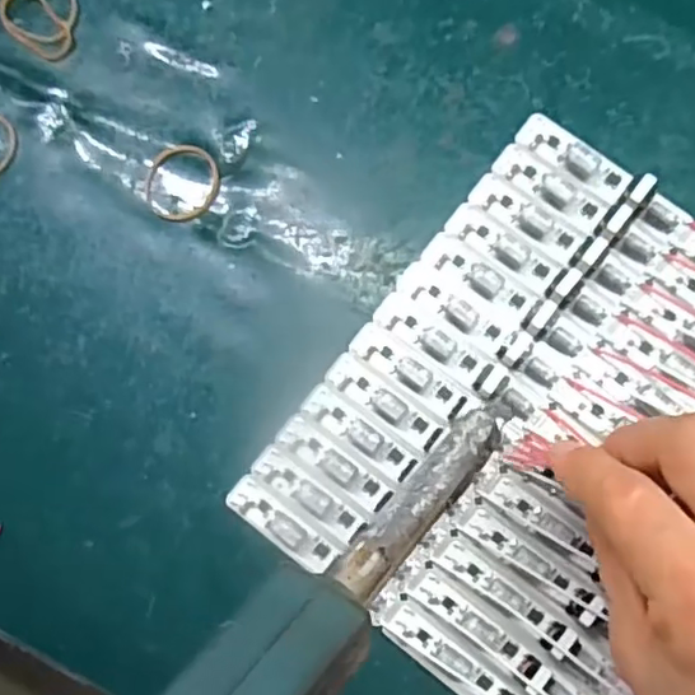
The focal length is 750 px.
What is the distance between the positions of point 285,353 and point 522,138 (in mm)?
124

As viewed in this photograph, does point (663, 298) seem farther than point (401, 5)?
No

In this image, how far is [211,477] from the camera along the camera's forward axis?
284mm

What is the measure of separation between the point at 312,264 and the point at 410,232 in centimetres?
4.0

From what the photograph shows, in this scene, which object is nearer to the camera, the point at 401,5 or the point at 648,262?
the point at 648,262

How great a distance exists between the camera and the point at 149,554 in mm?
280

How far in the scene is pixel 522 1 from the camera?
31.7cm

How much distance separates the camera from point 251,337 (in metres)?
0.30

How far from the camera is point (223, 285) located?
30.0 centimetres

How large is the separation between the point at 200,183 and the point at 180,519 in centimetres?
13.4

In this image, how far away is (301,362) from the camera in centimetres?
29.0

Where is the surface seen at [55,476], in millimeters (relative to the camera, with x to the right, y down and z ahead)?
(-115, 51, 288)

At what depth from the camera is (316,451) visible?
0.921 ft

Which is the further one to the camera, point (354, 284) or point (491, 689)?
point (354, 284)

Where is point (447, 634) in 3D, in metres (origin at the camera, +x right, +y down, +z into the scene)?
(0.036, 0.104, 0.262)

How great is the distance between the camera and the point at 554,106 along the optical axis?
0.31 metres

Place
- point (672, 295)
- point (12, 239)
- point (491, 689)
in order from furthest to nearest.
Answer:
point (12, 239) > point (672, 295) > point (491, 689)

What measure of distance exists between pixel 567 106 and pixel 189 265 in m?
0.16

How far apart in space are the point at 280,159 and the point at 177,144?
43 mm

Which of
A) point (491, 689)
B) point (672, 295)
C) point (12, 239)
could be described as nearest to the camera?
point (491, 689)

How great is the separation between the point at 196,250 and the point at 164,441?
7.7cm

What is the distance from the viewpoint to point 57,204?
313 millimetres

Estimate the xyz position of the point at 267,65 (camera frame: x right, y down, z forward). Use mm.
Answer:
(-33, -114, 321)
